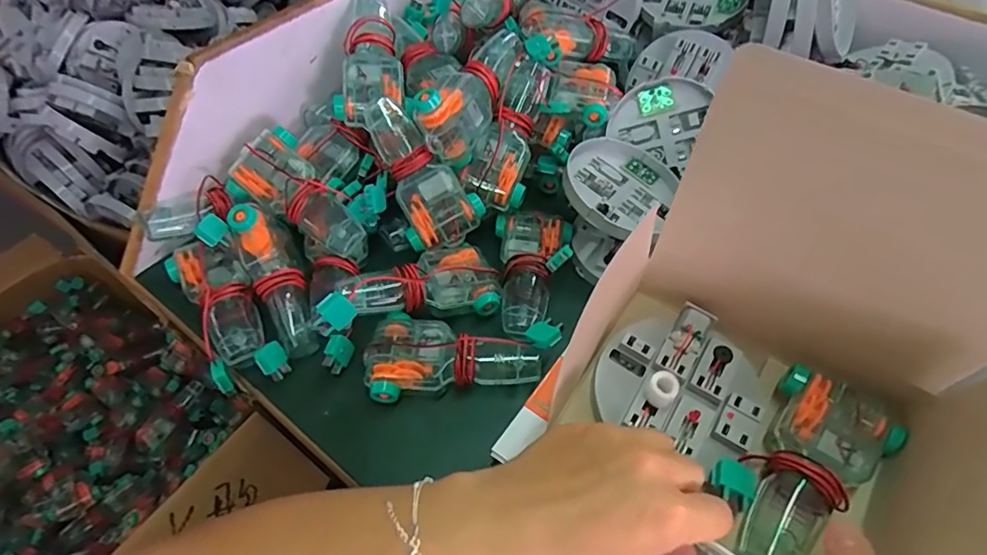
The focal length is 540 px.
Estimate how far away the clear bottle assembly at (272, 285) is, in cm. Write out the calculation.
Edges: (244, 203), (312, 354)
Physical size: about 12.9 cm
Size in pixels = sqrt((312 - 244)^2 + (354 - 203)^2) = 166 px
Distance from the camera = focal length * physical size / size in pixels = 540 * 12.9 / 166 = 42.0 cm
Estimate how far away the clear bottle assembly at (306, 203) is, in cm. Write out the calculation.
Edges: (229, 168), (368, 253)
Physical size: about 13.0 cm
Size in pixels = sqrt((368 - 229)^2 + (253 - 168)^2) = 163 px
Distance from the camera = focal length * physical size / size in pixels = 540 * 13.0 / 163 = 43.1 cm
